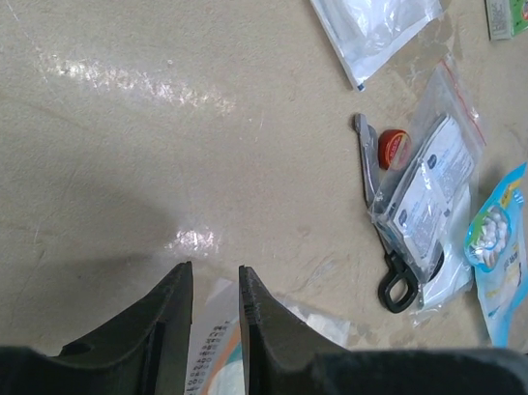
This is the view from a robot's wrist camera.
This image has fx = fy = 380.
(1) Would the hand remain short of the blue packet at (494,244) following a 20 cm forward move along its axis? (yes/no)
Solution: No
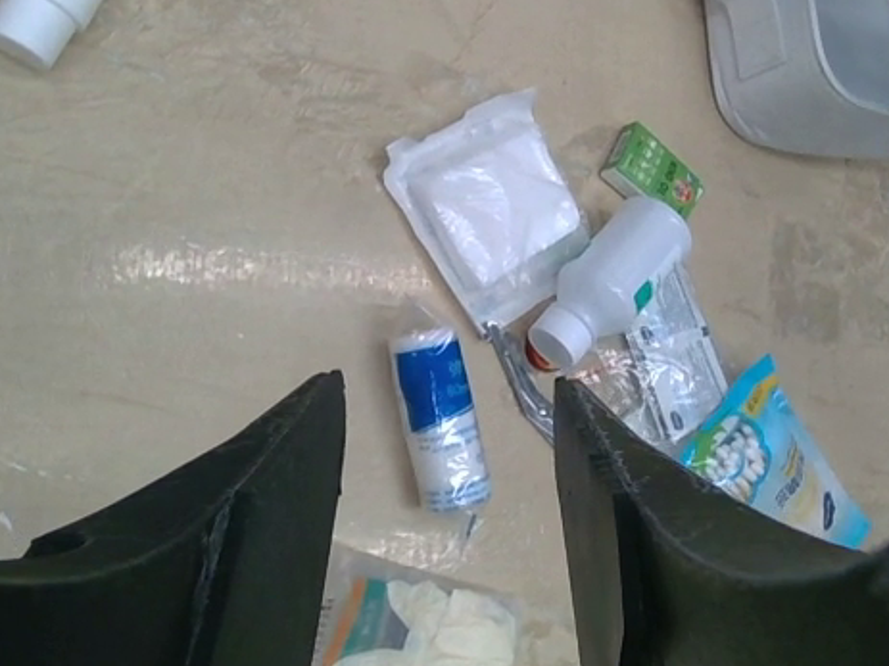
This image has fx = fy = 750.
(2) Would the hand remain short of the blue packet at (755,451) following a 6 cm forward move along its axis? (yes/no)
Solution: Yes
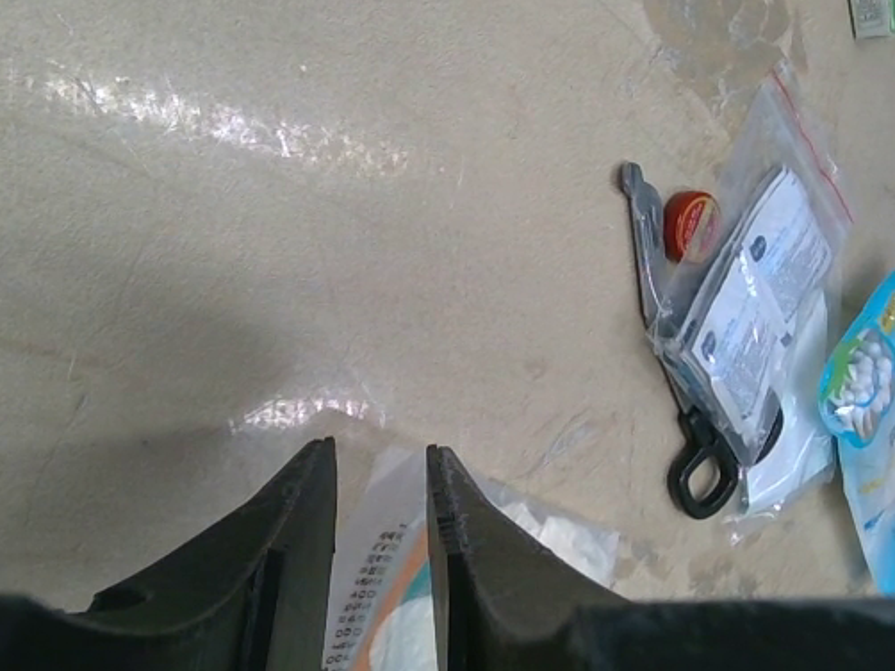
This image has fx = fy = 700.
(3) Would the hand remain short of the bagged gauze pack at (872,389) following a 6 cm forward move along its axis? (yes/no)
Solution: Yes
